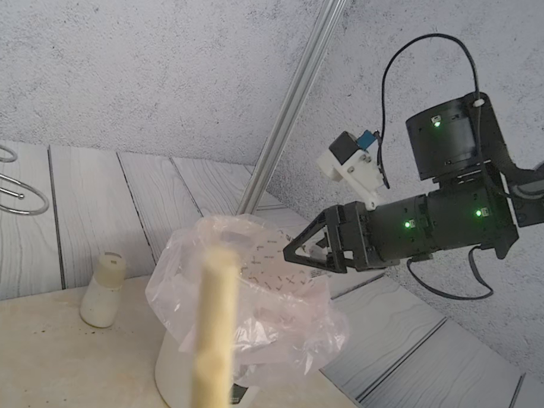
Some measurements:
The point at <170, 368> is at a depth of 533 millimetres.
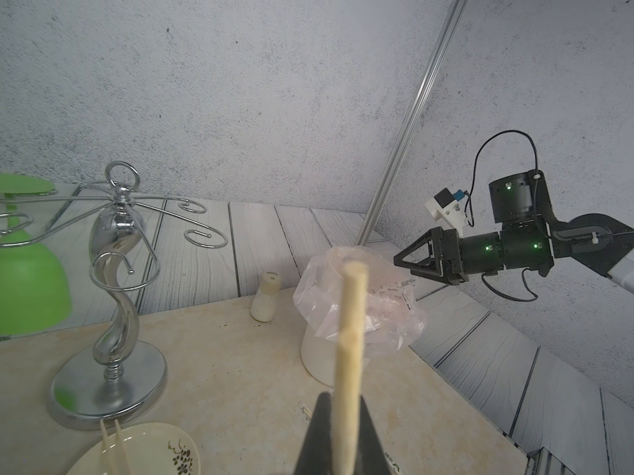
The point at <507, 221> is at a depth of 356 millimetres.
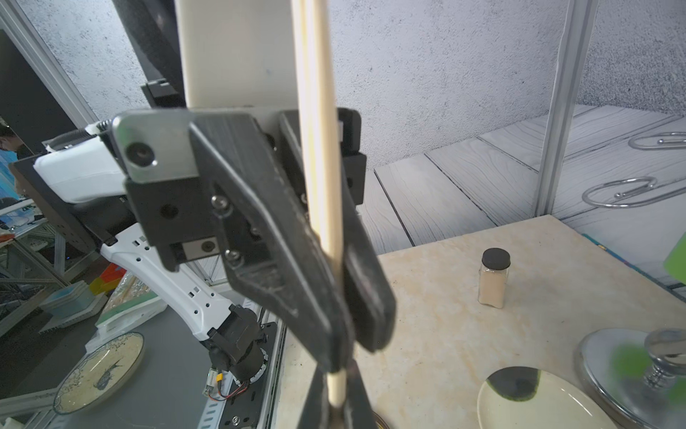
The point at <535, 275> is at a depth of 490 millimetres.
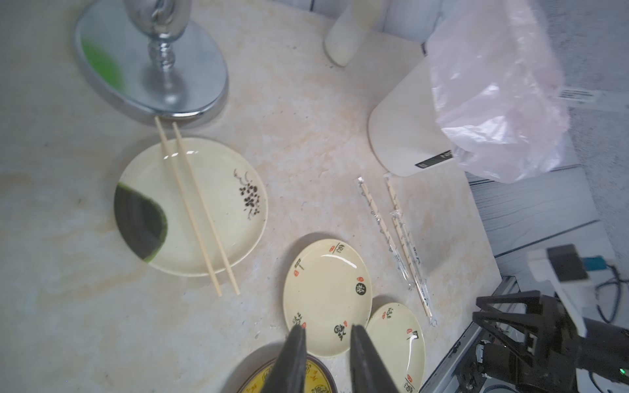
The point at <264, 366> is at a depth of 265 millimetres.
